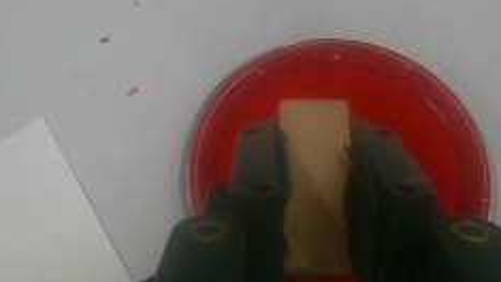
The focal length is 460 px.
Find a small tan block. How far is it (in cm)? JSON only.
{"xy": [316, 174], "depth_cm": 9.9}
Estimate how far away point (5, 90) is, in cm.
14.2
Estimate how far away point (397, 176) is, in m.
0.08
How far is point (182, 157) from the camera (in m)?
0.13
